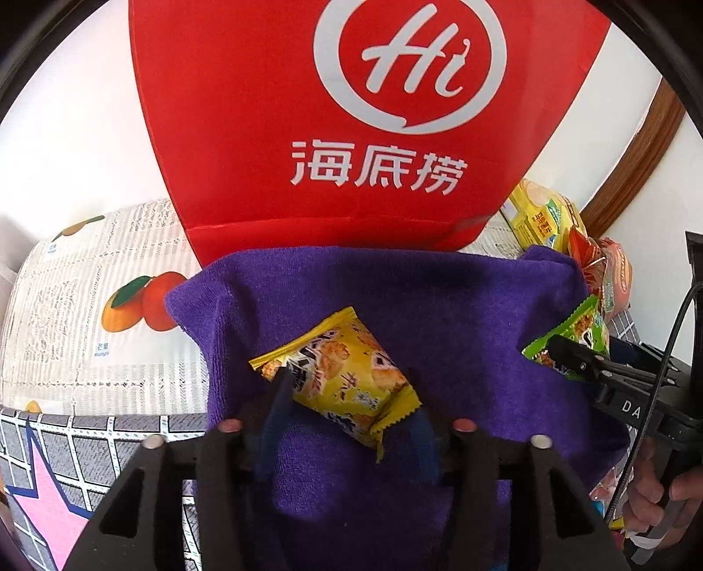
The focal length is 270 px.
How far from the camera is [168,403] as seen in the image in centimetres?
13.0

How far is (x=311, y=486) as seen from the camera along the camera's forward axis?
0.399ft

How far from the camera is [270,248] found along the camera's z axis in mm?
152

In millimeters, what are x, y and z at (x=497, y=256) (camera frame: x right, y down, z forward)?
(156, -51, 246)

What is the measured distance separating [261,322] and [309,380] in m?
0.050

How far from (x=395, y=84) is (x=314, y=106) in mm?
35

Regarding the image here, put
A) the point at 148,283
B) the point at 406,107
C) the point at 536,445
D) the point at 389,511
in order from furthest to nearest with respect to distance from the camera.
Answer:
the point at 148,283 → the point at 389,511 → the point at 406,107 → the point at 536,445

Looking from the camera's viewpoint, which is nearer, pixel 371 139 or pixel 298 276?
pixel 371 139

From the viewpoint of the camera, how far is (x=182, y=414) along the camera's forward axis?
0.424ft

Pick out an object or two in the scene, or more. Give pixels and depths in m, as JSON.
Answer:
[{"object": "purple towel", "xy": [462, 308], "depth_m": 0.190}]

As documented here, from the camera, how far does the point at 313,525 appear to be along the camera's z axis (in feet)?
0.360

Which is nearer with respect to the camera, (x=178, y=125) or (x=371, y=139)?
(x=178, y=125)

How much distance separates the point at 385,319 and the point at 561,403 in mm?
181

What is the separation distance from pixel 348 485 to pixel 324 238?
0.147 meters

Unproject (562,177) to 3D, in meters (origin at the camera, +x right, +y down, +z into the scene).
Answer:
(0.363, -0.215, 0.307)

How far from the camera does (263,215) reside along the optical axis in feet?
0.467

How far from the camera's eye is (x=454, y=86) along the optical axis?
0.269 ft

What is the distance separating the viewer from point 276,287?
154 mm
